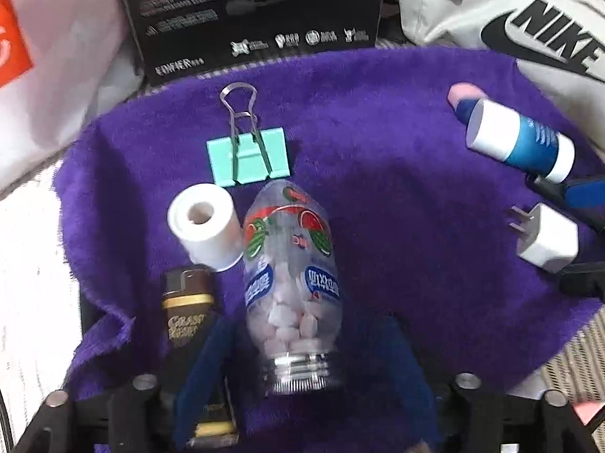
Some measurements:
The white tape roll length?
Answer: 4.0 centimetres
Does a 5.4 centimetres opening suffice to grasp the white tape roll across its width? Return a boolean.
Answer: true
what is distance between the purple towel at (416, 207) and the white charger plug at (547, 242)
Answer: 7.7 centimetres
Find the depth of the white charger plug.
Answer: 13.3 centimetres
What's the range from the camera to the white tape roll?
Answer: 13.5 centimetres
